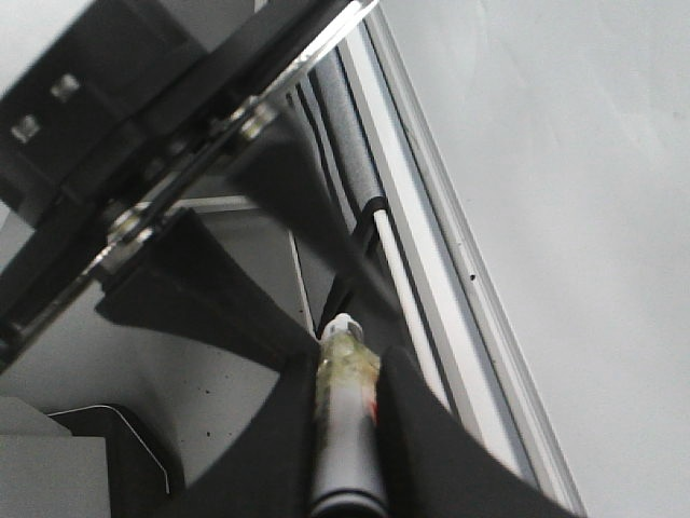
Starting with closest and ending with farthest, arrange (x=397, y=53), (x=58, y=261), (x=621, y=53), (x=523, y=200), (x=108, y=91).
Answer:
(x=108, y=91) → (x=58, y=261) → (x=621, y=53) → (x=523, y=200) → (x=397, y=53)

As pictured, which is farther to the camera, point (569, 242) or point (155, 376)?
point (155, 376)

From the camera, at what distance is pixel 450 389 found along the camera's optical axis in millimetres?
306

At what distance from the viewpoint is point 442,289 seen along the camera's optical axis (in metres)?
0.315

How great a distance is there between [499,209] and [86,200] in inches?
7.82

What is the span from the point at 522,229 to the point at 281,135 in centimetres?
15.4

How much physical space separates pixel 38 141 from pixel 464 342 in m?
0.238

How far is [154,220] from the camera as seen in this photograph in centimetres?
14.5

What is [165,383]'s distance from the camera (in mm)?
1025

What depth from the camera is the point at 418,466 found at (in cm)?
7.0

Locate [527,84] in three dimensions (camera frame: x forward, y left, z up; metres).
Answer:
(0.242, -0.081, 0.074)

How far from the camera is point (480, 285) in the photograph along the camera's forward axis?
0.273m

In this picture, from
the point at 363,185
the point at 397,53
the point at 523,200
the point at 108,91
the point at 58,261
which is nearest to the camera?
the point at 108,91

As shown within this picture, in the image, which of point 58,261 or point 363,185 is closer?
point 58,261

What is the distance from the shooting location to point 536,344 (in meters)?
0.248

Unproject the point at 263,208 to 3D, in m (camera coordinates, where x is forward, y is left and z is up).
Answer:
(0.144, 0.023, 0.011)

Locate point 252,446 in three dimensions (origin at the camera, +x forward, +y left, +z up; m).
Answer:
(0.076, 0.014, -0.028)

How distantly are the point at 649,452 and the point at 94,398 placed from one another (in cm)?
99.4

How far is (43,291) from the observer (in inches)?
5.76

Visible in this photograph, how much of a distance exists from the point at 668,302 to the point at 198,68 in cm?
16.9

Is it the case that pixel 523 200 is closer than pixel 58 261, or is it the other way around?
pixel 58 261

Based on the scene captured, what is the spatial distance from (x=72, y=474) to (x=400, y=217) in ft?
1.919

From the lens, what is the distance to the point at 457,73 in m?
0.286
